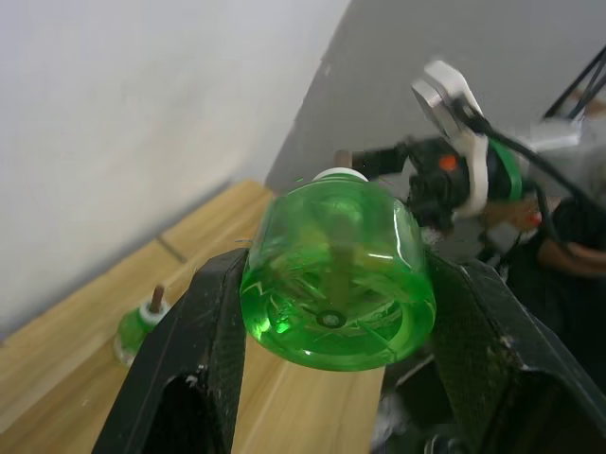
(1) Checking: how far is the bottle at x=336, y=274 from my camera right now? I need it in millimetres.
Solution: It's 80 mm away.
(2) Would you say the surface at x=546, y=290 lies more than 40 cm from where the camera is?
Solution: yes
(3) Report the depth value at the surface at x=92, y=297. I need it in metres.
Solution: Approximately 0.347 m.
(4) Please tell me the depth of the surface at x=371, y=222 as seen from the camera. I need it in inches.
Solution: Maybe 3.4 in.
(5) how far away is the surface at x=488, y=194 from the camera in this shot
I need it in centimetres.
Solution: I'd estimate 26.3 cm.
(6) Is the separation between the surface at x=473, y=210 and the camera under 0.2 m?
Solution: no
